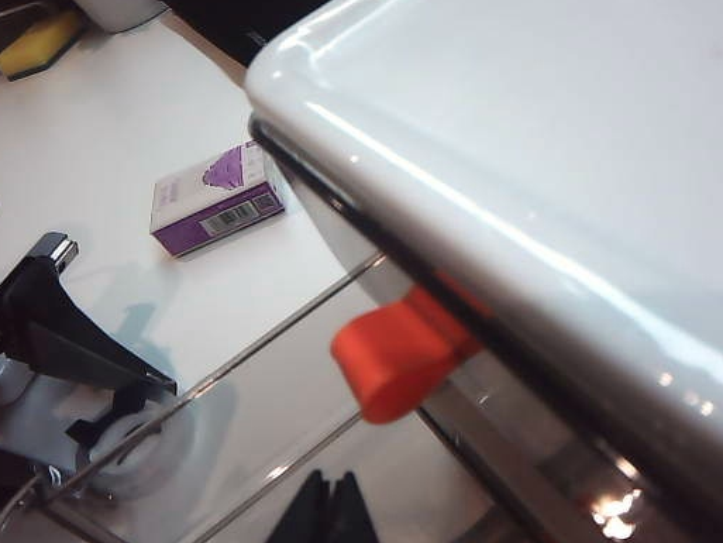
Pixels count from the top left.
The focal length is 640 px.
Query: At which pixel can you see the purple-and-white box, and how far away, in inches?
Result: <219, 202>, 14.6 inches
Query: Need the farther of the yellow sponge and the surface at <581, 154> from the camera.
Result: yellow sponge
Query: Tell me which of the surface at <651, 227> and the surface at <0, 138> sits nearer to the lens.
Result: surface at <651, 227>
